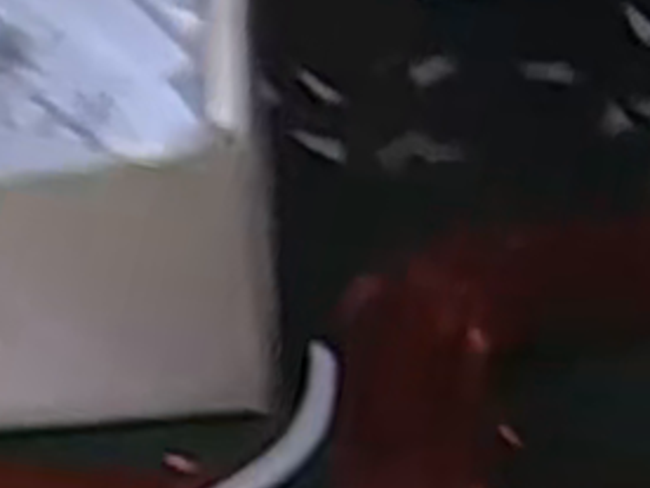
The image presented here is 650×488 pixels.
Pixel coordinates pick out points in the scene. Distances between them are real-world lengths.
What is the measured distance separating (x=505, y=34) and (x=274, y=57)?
0.206ft

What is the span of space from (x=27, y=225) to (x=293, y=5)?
0.562 feet

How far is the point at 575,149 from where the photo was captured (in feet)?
1.54

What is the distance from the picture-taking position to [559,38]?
1.644 feet

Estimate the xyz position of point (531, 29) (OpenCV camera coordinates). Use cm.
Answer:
(5.6, -5.8, 50.4)

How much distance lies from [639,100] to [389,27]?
0.237ft

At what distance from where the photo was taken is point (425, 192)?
461 millimetres

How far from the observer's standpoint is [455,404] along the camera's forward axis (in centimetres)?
40.3

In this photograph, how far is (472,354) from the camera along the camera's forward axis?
0.41 m

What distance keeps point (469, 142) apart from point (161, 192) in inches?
5.18

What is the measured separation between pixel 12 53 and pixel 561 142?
0.14 m

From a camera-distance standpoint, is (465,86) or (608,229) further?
(465,86)

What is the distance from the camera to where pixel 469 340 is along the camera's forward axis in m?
0.41

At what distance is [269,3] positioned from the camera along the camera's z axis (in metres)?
0.52

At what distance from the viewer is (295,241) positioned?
1.469ft

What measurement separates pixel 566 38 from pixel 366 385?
5.54 inches

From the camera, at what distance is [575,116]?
18.89 inches

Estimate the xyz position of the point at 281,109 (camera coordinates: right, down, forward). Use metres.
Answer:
(-0.011, -0.035, 0.487)

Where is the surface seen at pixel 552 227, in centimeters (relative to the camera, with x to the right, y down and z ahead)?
(5.5, -0.4, 44.4)
